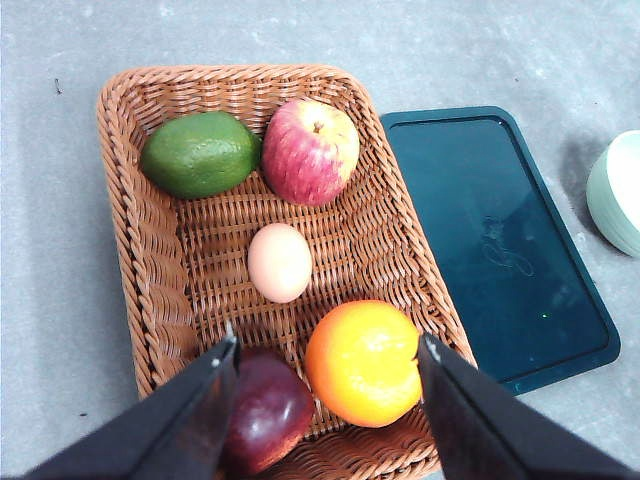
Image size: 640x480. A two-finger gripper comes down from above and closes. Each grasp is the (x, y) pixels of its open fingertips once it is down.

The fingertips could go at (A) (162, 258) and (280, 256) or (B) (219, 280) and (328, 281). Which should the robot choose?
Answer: B

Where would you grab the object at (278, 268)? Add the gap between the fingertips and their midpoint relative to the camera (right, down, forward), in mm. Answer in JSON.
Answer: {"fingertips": [[231, 272], [317, 269]], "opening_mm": 63, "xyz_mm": [-42, 23, 331]}

